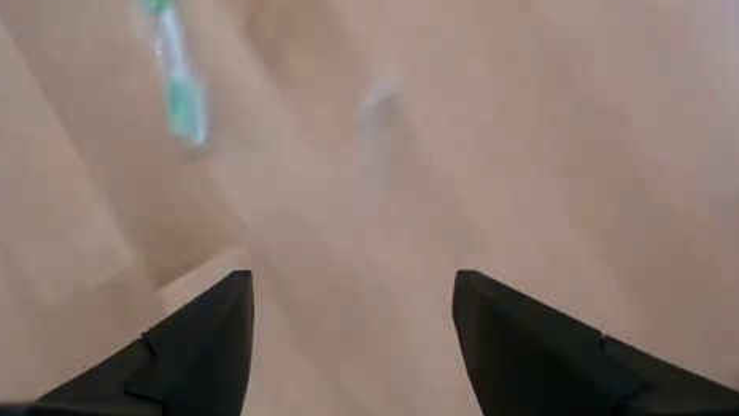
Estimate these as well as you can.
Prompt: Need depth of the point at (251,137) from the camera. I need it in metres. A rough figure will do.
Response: Roughly 0.24 m

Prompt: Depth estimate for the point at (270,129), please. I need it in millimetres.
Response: Roughly 240 mm

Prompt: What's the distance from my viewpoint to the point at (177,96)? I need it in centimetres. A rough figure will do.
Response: Roughly 23 cm

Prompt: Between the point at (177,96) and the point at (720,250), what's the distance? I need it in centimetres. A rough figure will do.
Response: Roughly 28 cm

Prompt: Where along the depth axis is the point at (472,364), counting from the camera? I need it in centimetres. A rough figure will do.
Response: Roughly 10 cm

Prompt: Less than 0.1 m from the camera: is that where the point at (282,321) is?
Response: No

